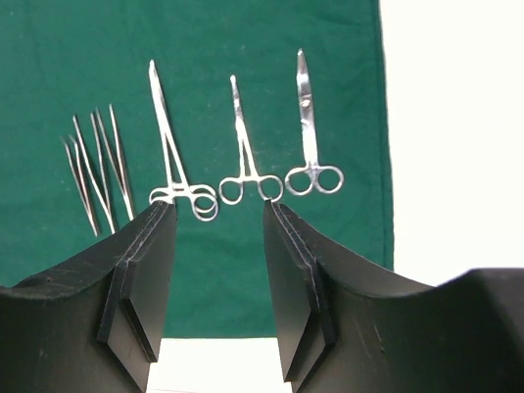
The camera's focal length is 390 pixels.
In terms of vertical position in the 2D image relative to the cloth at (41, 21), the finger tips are further down.
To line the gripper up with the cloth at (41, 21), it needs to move 16.6 cm to the left.
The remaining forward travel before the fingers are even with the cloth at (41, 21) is 25.1 cm.
